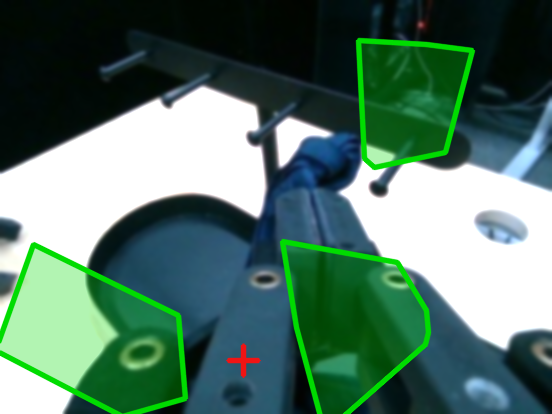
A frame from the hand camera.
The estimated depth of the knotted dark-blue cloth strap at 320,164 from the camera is 0.144 m.
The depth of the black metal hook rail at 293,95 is 0.208 m.
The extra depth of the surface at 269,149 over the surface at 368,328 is 0.185 m.
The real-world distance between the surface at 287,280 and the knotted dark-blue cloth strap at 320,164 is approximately 0.079 m.
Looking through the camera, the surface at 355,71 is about 1.479 m away.
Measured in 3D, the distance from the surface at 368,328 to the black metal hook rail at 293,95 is 0.159 m.
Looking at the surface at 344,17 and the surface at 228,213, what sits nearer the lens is the surface at 228,213.
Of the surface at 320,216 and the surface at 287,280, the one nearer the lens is the surface at 287,280.
